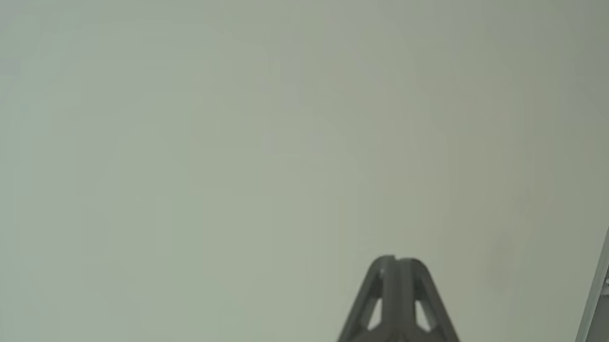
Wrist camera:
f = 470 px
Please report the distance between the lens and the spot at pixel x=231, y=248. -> 70.4 centimetres
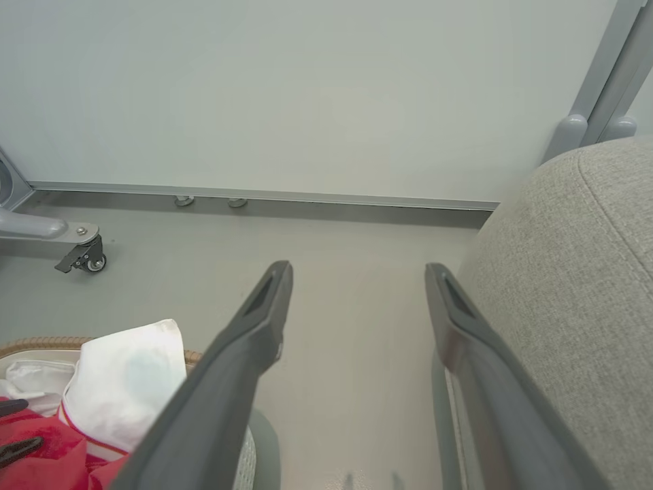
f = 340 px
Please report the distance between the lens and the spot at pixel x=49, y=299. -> 55.4 centimetres
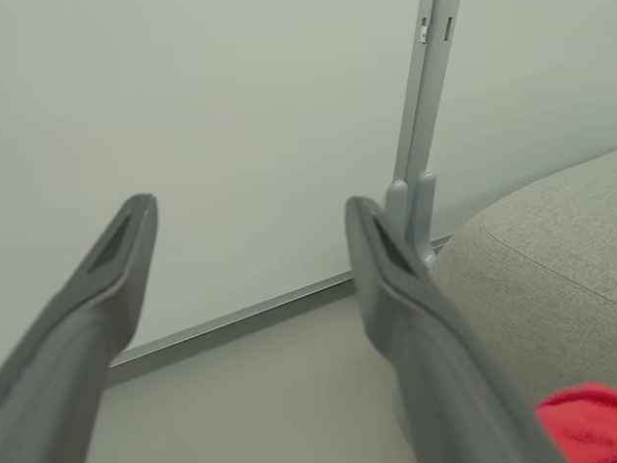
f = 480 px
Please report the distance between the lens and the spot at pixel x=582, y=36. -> 91.6 centimetres
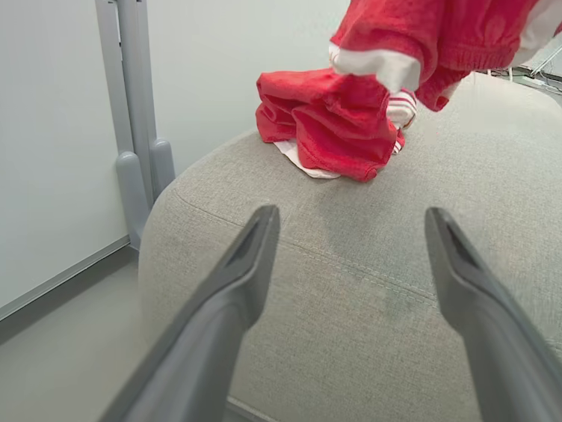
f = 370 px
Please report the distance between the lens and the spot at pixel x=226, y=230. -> 35.0 centimetres
